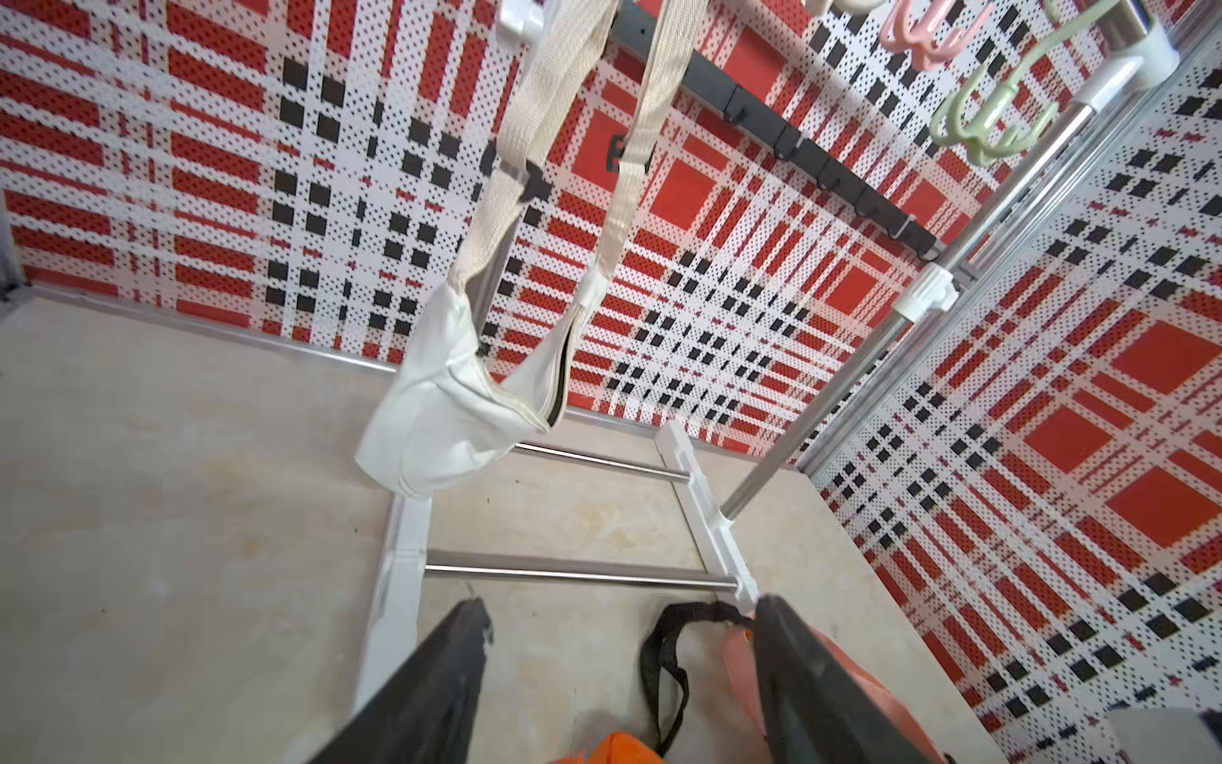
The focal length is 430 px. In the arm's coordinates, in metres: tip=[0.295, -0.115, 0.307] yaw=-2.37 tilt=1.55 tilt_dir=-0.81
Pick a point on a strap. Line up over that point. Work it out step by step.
Strap: at (681, 614)
Where the gripper would land: below the picture
Gap right in the picture ~ 0.211 m
Gap up in the picture ~ 0.234 m
Picture right, in the arm's axes = (cos(yaw), sin(yaw)) = (cos(-2.37), sin(-2.37)) = (-0.717, -0.697)
Picture up, in the arm's axes = (-sin(yaw), cos(yaw)) = (0.697, -0.717)
Move = gap right * picture right + gap up * picture up = 0.211 * (-0.717, -0.697) + 0.234 * (0.697, -0.717) = (0.012, -0.315) m
Goal = tip + move = (0.295, -0.115) + (0.012, -0.315) = (0.307, -0.430) m
Length of the move = sqrt(0.012**2 + (-0.315)**2) = 0.315 m
Lined up already (within 0.02 m)? 0.315 >= 0.02, so no
